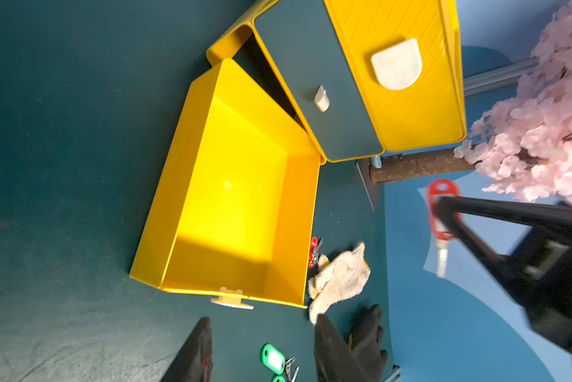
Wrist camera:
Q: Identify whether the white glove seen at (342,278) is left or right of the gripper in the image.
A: Right
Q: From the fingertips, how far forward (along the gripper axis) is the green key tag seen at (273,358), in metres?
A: 0.125 m
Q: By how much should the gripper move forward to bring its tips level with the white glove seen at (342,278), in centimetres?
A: 26.4 cm
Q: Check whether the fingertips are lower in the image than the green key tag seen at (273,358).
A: No
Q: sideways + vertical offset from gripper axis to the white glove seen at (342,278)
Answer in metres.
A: 0.137 m right / 0.287 m down
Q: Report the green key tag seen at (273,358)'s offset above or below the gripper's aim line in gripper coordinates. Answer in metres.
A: 0.260 m down
